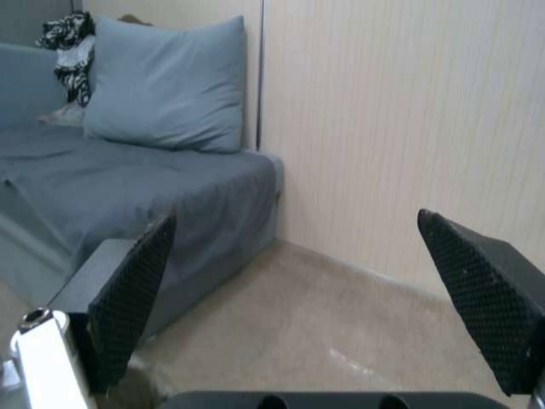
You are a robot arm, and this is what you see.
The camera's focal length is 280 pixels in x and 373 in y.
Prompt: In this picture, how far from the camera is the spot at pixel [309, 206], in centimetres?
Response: 117.1 centimetres

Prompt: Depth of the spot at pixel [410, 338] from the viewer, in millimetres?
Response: 802 millimetres

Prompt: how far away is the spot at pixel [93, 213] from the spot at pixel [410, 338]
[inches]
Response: 33.1 inches

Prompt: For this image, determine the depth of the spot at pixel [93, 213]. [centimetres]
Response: 54.4 centimetres

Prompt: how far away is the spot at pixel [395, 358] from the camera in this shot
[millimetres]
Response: 733 millimetres

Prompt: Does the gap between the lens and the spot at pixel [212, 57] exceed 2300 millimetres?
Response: no

